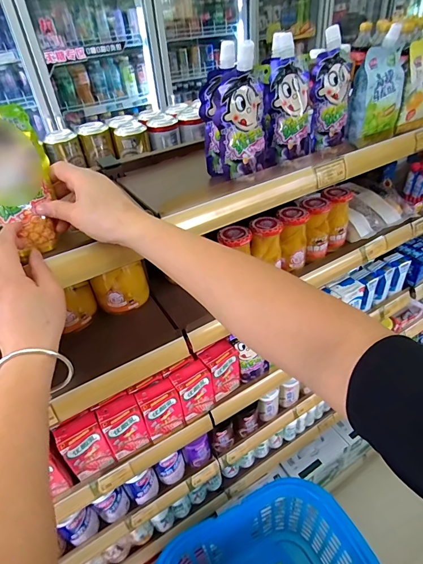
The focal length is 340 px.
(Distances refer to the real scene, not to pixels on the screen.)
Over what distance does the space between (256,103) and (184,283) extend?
0.273 metres

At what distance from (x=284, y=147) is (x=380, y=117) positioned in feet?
0.590

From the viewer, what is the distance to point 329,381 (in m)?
0.291

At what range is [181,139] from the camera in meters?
0.721

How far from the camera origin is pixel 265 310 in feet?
1.001

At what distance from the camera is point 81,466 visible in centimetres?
56.7

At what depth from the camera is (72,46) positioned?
164.9cm

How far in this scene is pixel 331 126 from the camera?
1.700ft

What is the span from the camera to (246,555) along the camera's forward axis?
0.849m

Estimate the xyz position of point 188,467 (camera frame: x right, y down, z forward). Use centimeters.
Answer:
(-5.4, 42.5, 77.8)

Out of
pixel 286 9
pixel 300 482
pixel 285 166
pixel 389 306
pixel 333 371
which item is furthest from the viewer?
pixel 286 9

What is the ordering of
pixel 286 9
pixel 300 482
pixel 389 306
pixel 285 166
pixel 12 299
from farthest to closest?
1. pixel 286 9
2. pixel 389 306
3. pixel 300 482
4. pixel 285 166
5. pixel 12 299

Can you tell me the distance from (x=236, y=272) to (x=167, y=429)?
425 millimetres

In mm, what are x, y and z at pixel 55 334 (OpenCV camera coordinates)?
(-155, 52, 337)

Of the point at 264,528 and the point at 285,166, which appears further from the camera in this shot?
the point at 264,528

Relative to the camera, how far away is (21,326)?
1.039ft

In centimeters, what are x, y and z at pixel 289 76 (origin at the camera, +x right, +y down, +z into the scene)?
(10.5, -27.8, 45.9)

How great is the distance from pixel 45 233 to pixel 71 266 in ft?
0.157

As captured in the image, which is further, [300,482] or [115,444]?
[300,482]

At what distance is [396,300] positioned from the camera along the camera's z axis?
33.23 inches

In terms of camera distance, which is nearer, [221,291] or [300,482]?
[221,291]

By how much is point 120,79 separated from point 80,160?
154.8 centimetres

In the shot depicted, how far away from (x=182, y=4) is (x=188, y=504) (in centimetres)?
227.2
